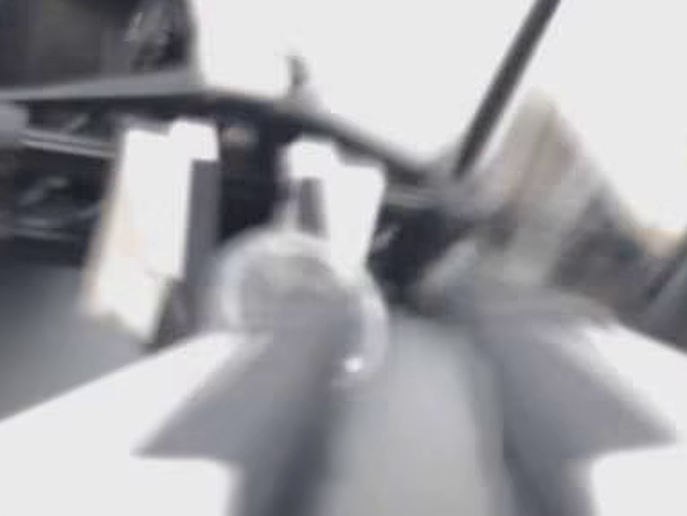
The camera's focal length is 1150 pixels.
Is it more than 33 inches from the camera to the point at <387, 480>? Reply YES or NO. NO
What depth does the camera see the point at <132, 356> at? 57.2 centimetres
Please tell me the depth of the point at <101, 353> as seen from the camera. 56.7 centimetres
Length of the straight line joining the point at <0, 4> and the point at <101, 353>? 22.3 centimetres
